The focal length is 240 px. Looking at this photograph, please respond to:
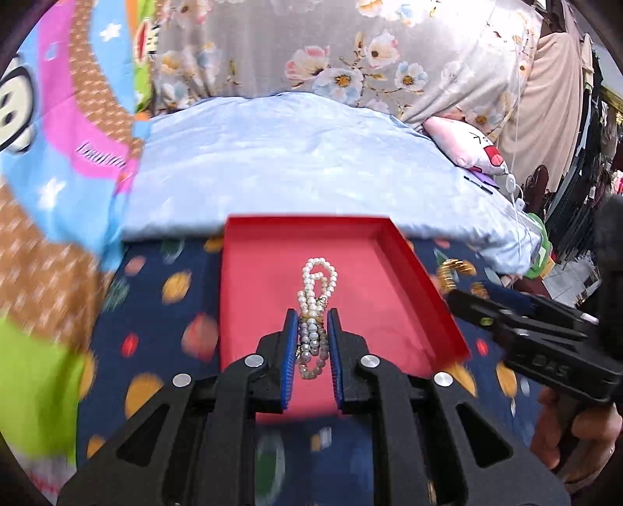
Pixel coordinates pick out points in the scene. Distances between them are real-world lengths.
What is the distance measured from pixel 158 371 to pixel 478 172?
123.2 centimetres

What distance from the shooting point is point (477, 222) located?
46.3cm

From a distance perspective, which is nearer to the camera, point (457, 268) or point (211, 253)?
point (211, 253)

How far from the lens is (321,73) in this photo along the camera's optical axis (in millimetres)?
804

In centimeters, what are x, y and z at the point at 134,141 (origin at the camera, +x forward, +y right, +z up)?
(38.2, -39.6, 24.9)

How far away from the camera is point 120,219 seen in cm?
26.1

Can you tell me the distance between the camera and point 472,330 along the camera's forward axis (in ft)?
0.92

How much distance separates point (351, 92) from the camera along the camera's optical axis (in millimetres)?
893

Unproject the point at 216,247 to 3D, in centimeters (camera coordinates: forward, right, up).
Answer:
(31.7, -13.3, 0.7)

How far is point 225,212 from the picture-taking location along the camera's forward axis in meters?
0.32

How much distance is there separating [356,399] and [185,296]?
252mm

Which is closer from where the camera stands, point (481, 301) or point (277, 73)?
point (481, 301)

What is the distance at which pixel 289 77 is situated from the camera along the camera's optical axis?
31.74 inches

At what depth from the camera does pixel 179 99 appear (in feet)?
2.46

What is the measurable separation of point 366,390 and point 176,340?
0.729 ft

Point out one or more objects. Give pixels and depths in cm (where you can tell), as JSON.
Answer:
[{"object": "red tray", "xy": [413, 269], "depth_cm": 30.1}, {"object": "pink plush toy", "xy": [467, 148], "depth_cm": 79.1}, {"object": "bunched pearl bracelet", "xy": [317, 284]}, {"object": "pale blue quilt", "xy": [280, 164], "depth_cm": 45.4}]

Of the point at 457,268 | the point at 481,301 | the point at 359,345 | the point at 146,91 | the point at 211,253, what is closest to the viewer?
the point at 359,345

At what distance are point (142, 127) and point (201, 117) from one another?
0.760 ft
